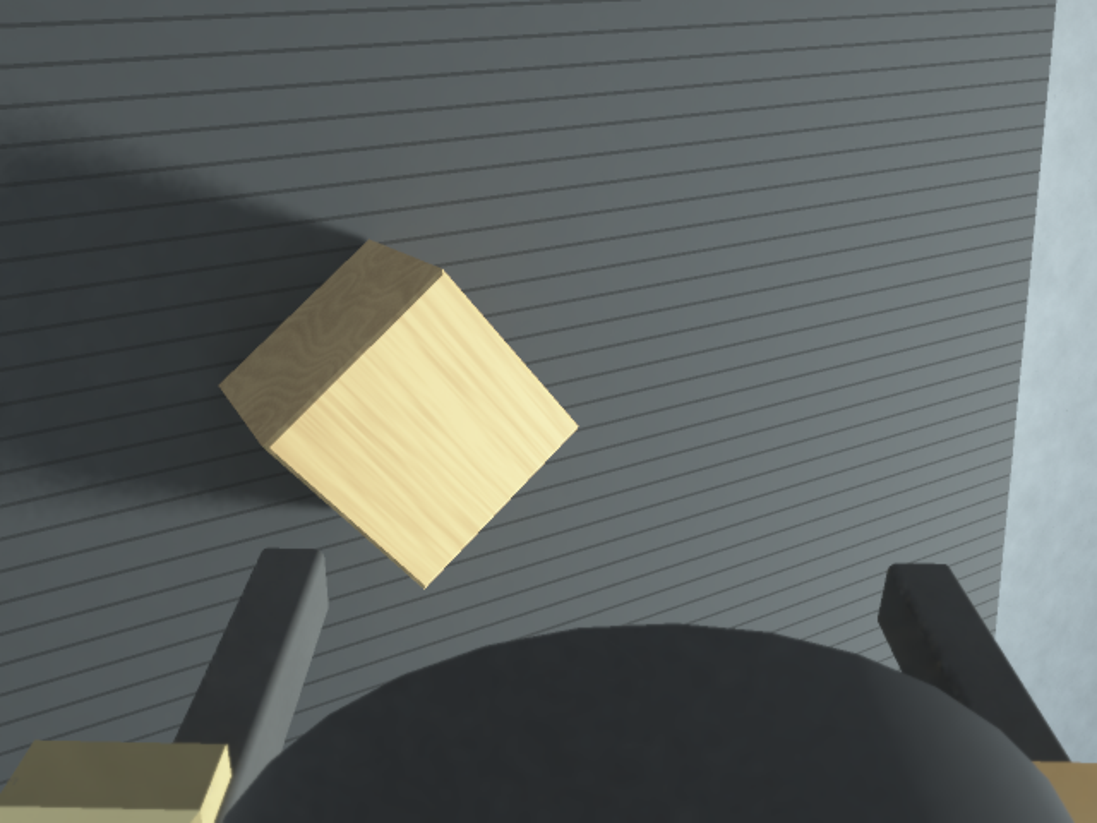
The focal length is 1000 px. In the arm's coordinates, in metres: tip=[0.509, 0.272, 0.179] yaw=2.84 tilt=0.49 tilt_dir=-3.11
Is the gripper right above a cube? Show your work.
Cube: at (398, 407)
Where the gripper would land: (370, 390)
Offset right in the image: about 0.008 m
Offset up in the image: about -0.004 m
Image right, in the arm's axes = (cos(yaw), sin(yaw)) = (cos(2.84), sin(2.84)) = (-0.955, 0.297)
Image up, in the arm's axes = (-sin(yaw), cos(yaw)) = (-0.297, -0.955)
Move = offset right * image right + offset up * image up = 0.008 * (-0.955, 0.297) + (-0.004) * (-0.297, -0.955) = (-0.006, 0.006) m
New position = tip + move = (0.509, 0.272) + (-0.006, 0.006) = (0.503, 0.278) m
Length of the move = sqrt((-0.006)^2 + 0.006^2) = 0.008 m
Lined up (within 0.02 m)? 0.008 < 0.02, so yes
